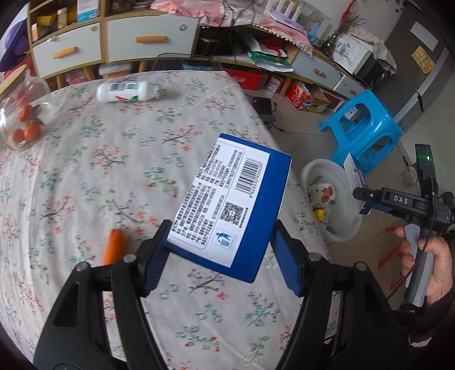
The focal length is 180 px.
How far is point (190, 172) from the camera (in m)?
0.23
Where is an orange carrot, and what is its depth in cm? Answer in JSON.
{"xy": [114, 252], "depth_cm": 14.1}
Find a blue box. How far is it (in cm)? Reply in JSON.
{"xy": [225, 219], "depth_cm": 9.8}
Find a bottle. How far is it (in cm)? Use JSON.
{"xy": [142, 90], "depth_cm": 24.4}
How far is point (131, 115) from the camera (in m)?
0.25
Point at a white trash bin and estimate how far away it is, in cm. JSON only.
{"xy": [345, 220], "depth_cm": 34.1}
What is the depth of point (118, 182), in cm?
19.6
